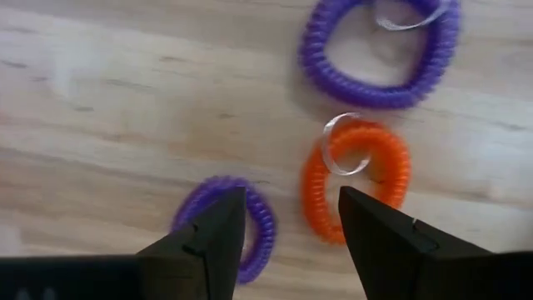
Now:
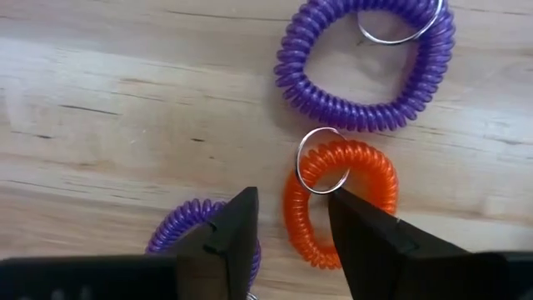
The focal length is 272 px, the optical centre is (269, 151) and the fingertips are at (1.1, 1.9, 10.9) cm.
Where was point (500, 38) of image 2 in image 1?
[502, 28]
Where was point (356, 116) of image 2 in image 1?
[370, 96]
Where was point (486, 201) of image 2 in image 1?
[491, 184]
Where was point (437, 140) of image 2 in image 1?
[444, 122]
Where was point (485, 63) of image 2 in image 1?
[488, 51]
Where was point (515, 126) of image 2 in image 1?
[515, 112]
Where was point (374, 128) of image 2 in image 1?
[387, 107]
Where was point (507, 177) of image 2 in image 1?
[509, 162]
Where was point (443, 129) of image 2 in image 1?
[450, 112]
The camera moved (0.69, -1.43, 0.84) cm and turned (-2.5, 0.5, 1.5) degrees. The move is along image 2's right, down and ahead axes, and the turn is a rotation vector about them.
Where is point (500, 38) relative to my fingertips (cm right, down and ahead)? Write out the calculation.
Same point in image 1: (502, 28)
Lens distortion: small
Corrected for the turn = (502, 28) rotated by (2.5, -0.5, -1.5) degrees = (499, 8)
Parallax in y = 8 - 38 = -30 px
Pixels from centre = 8 - 151 = -143 px
Depth = (focal length × move down - pixels from centre × move ahead) / parallax = (272 × (-1.43) - (-143) × 0.84) / (-30) = (-388.96 - (-120.12)) / (-30) = -268.84 / (-30) = 9.0 cm
Right of the camera = (x - centre x) × depth / focal length = (500 - 269) × 9.0 / 272 = 7.6 cm
Down from the camera = (y - centre y) × depth / focal length = (38 - 151) × 9.0 / 272 = -3.7 cm
Offset = (right, down, depth) - fingertips = (7.6, -3.7, 9.0) - (1.1, 1.9, 10.9) = (6.5, -5.6, -1.9) cm
Between the fingers? no
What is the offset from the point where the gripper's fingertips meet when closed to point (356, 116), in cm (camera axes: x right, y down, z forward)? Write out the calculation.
Same point in image 1: (370, 96)
Lens distortion: small
Corrected for the turn = (370, 96) rotated by (2.5, -0.5, -1.5) degrees = (367, 81)
Parallax in y = 81 - 116 = -35 px
Pixels from centre = 81 - 151 = -70 px
Depth = (focal length × move down - pixels from centre × move ahead) / parallax = (272 × (-1.43) - (-70) × 0.84) / (-35) = (-388.96 - (-58.8)) / (-35) = -330.16 / (-35) = 9.4 cm
Right of the camera = (x - centre x) × depth / focal length = (356 - 269) × 9.4 / 272 = 3.0 cm
Down from the camera = (y - centre y) × depth / focal length = (116 - 151) × 9.4 / 272 = -1.2 cm
Offset = (right, down, depth) - fingertips = (3.0, -1.2, 9.4) - (1.1, 1.9, 10.9) = (1.9, -3.1, -1.5) cm
Between the fingers? no
